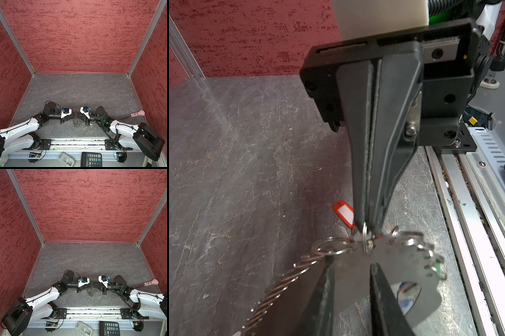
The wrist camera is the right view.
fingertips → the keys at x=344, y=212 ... 173 mm.
